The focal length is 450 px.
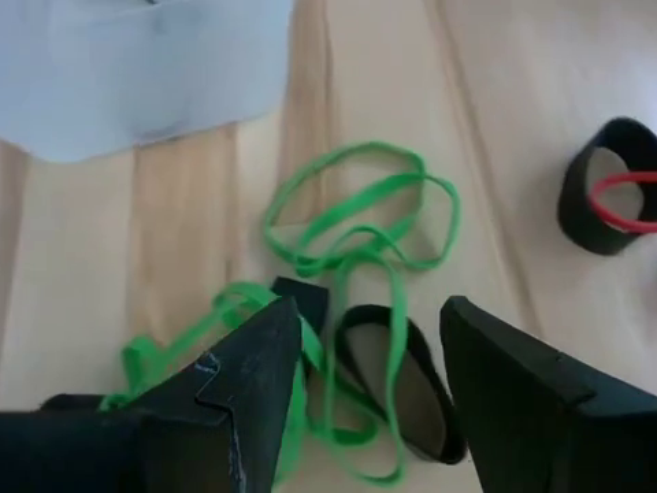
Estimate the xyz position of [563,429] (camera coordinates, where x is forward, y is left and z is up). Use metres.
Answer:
(0.060, -0.032, -0.025)

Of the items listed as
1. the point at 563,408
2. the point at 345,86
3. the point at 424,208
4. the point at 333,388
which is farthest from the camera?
the point at 345,86

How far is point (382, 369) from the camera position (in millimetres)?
150

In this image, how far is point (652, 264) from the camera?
0.16m

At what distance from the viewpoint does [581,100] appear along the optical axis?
7.32 inches

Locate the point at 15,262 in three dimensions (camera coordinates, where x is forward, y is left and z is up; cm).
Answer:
(16.7, 11.8, -0.6)

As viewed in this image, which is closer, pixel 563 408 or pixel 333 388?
pixel 563 408

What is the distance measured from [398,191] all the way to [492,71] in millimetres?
73

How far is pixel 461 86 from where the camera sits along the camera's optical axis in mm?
190

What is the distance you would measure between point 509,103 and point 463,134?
27 millimetres

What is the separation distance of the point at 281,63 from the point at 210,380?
0.14 m

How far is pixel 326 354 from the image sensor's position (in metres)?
0.15

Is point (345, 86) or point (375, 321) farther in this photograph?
point (345, 86)

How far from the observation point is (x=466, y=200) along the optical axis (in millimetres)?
172

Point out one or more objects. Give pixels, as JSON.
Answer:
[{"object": "black band", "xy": [388, 373]}]

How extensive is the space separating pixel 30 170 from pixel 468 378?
7.26 inches

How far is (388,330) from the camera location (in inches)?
6.10

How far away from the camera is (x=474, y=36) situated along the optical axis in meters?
0.20
